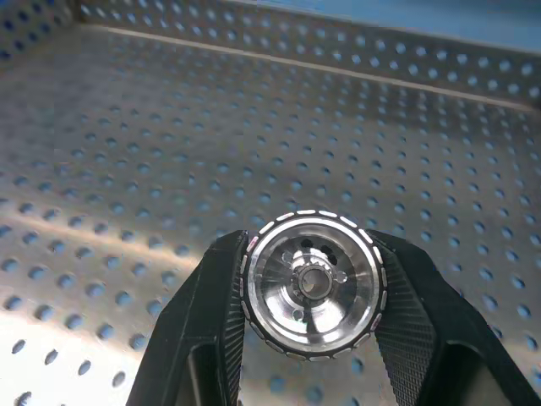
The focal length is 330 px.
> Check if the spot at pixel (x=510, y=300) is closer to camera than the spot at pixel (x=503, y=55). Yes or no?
Yes
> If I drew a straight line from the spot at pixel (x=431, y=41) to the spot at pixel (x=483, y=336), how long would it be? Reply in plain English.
The estimated distance from the spot at pixel (x=483, y=336) to the spot at pixel (x=431, y=41) is 11.3 inches.
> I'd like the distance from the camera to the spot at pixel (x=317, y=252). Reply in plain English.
Along the camera's viewing axis, the spot at pixel (x=317, y=252) is 3.4 inches out.
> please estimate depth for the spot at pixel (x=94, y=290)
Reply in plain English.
As far as I can tell, the spot at pixel (x=94, y=290) is 6.7 inches from the camera.
